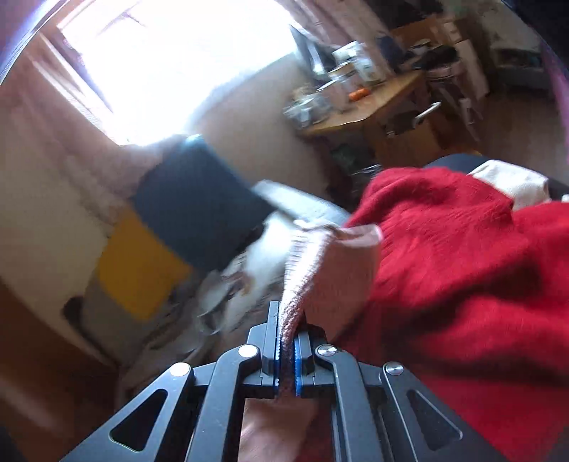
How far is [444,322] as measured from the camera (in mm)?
104

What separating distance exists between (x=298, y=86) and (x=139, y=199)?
2.925 ft

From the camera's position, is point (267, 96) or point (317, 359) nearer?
point (317, 359)

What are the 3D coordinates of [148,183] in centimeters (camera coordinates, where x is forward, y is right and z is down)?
(66.8, -49.7, -23.7)

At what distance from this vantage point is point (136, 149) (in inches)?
23.73

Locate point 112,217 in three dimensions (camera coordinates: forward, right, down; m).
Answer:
(0.708, -0.724, -0.127)

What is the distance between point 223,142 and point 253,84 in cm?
33.4

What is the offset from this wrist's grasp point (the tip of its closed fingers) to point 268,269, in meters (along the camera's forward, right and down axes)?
(0.450, -0.040, 0.023)

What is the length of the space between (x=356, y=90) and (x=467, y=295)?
91.4cm

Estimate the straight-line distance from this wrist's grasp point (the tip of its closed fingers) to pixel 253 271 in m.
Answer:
0.486

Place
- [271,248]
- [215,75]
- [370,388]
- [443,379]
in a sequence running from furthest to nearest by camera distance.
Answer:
[215,75] > [271,248] > [443,379] > [370,388]

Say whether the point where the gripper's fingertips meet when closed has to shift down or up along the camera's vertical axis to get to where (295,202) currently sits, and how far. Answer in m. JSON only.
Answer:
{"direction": "up", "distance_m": 0.156}

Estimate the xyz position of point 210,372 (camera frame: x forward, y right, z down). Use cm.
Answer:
(6.8, -2.7, 4.6)

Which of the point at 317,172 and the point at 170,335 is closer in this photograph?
the point at 170,335

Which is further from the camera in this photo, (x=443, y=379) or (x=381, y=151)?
(x=381, y=151)

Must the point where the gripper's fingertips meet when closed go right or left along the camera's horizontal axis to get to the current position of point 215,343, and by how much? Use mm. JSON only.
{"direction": "left", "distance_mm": 193}

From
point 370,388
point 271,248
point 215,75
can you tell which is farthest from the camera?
point 215,75

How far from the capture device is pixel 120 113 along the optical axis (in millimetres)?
617

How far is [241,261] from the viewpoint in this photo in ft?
2.198

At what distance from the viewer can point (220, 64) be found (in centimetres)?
75.4

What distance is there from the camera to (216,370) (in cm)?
6.5

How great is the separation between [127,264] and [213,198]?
1.444 ft

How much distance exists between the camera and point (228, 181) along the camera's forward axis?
2.371 ft

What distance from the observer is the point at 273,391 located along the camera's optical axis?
65mm

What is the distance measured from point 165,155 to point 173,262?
402 millimetres

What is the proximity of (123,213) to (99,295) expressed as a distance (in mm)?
402

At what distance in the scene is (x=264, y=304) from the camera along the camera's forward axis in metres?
0.547
